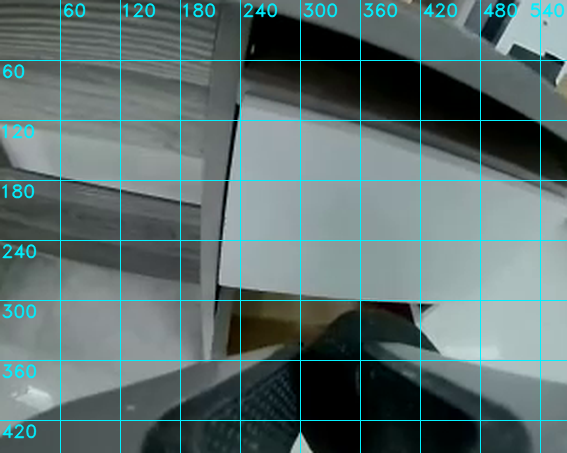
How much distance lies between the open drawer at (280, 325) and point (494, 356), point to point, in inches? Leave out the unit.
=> 37.7
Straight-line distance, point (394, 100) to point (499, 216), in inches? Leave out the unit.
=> 3.4
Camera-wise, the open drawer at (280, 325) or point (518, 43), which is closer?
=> open drawer at (280, 325)
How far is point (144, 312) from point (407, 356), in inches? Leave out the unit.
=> 28.2
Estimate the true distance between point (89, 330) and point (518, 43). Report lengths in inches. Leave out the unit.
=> 160.8
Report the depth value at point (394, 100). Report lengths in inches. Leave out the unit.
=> 4.0
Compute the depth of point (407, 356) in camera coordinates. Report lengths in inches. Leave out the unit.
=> 3.3
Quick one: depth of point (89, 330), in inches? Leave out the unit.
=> 23.6
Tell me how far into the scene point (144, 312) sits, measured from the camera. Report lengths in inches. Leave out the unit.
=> 26.0
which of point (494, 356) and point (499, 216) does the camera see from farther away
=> point (494, 356)
